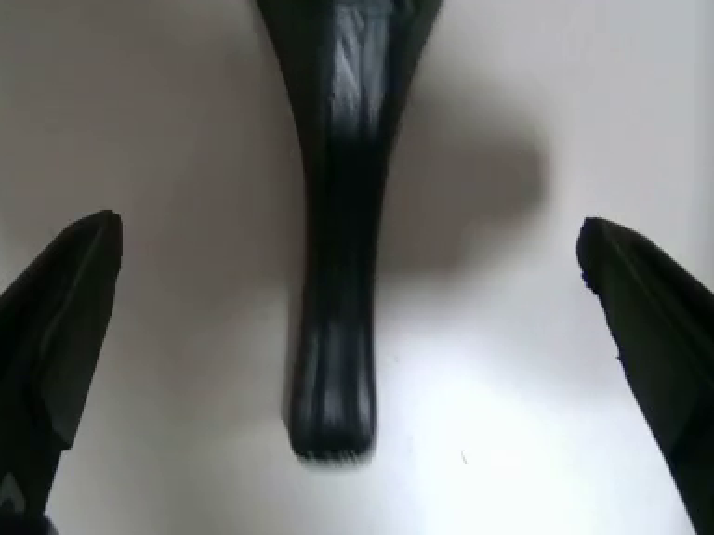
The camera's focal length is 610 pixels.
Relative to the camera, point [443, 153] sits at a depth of 6.3 in.
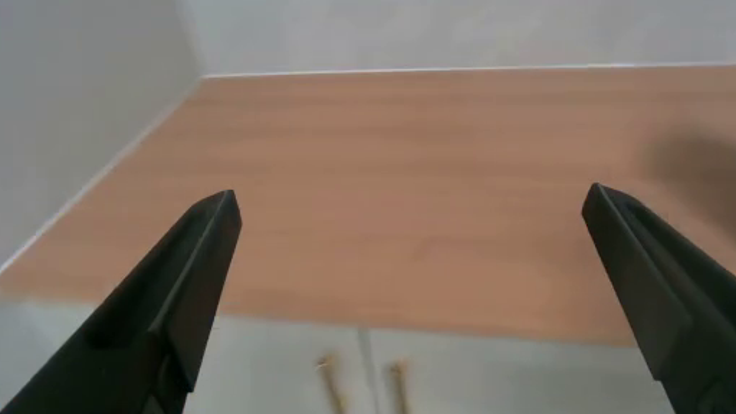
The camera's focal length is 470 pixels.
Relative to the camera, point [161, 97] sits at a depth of 31.7 in.
